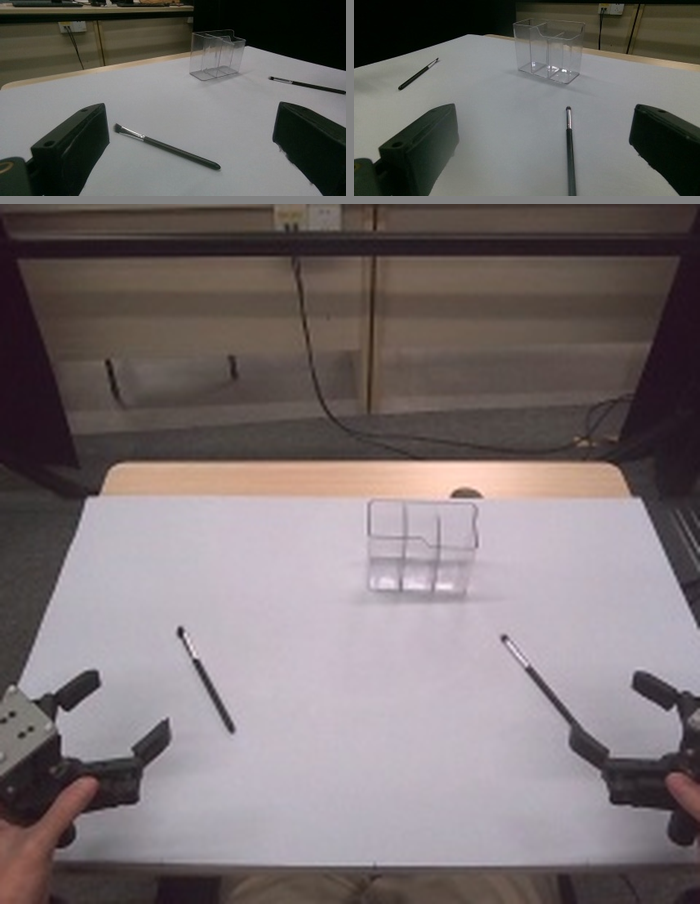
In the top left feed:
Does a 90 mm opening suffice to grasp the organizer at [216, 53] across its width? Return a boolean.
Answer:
False
